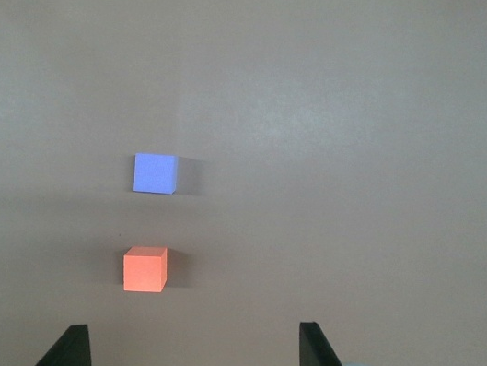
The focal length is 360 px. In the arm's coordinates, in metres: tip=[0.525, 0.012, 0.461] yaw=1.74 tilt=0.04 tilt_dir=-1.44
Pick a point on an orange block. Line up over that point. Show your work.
Orange block: pixel (145, 270)
Where the gripper would land: (219, 203)
Offset right in the picture ~ -0.121 m
Offset up in the picture ~ -0.101 m
Picture right, in the arm's axes = (cos(yaw), sin(yaw)) = (cos(1.74), sin(1.74)) = (-0.168, 0.986)
Picture up, in the arm's axes = (-sin(yaw), cos(yaw)) = (-0.986, -0.168)
Move = offset right * picture right + offset up * picture up = -0.121 * (-0.168, 0.986) + (-0.101) * (-0.986, -0.168) = (0.120, -0.102) m
New position = tip + move = (0.525, 0.012) + (0.120, -0.102) = (0.645, -0.090) m
Distance to move = sqrt(0.120**2 + (-0.102)**2) = 0.157 m
Lined up before moving (within 0.02 m)? 0.157 >= 0.02, so no
